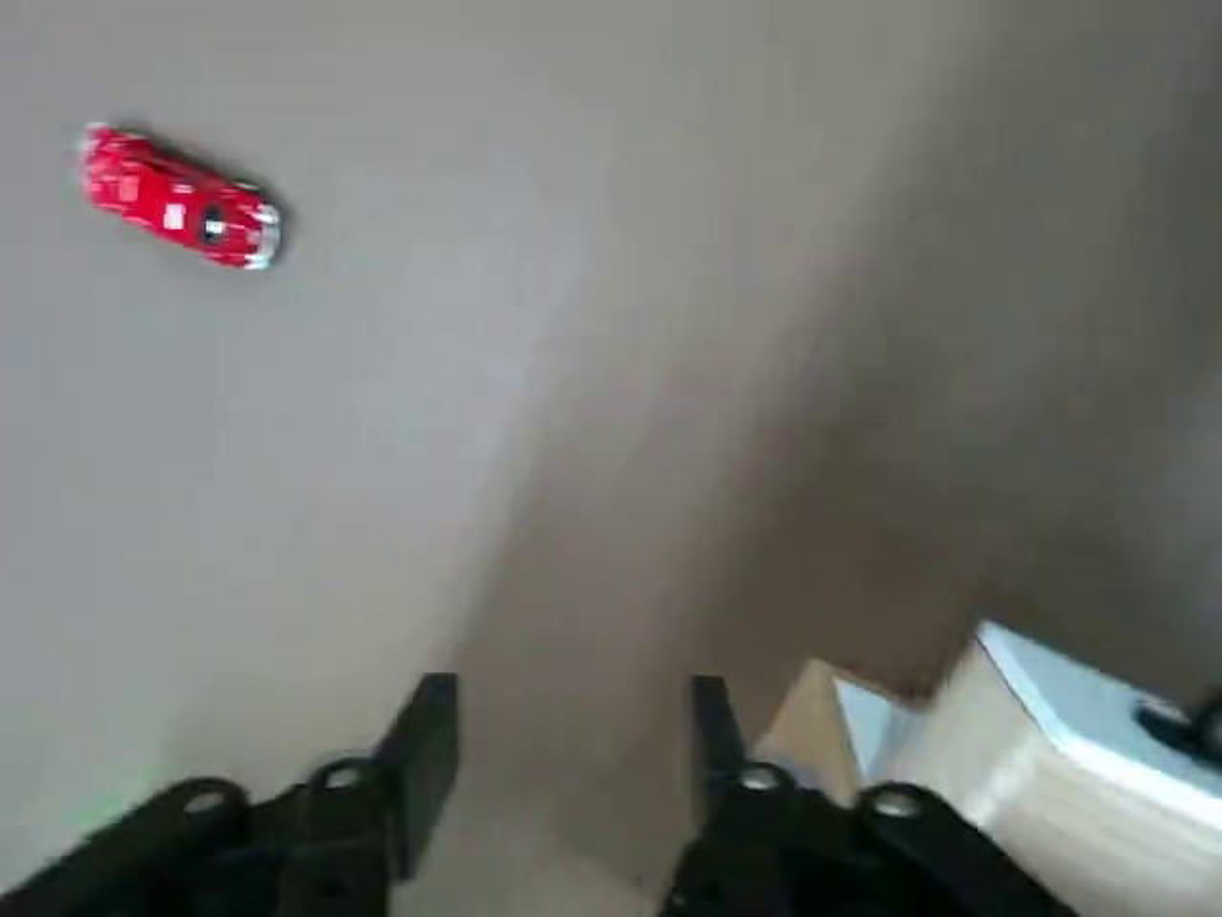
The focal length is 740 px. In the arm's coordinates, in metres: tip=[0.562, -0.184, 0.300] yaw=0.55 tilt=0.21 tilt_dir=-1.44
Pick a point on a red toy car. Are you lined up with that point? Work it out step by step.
Red toy car: at (222, 218)
Where the gripper would land: (653, 396)
Error right in the image: about -0.238 m
Error up in the image: about 0.101 m
Image right, in the arm's axes = (cos(yaw), sin(yaw)) = (cos(0.55), sin(0.55)) = (0.853, 0.523)
Image up, in the arm's axes = (-sin(yaw), cos(yaw)) = (-0.523, 0.853)
Move = error right * image right + error up * image up = -0.238 * (0.853, 0.523) + 0.101 * (-0.523, 0.853) = (-0.256, -0.038) m
Goal = tip + move = (0.562, -0.184) + (-0.256, -0.038) = (0.306, -0.222) m
Distance to move = sqrt((-0.256)^2 + (-0.038)^2) = 0.259 m
Lined up (within 0.02 m)? 0.259 >= 0.02, so no
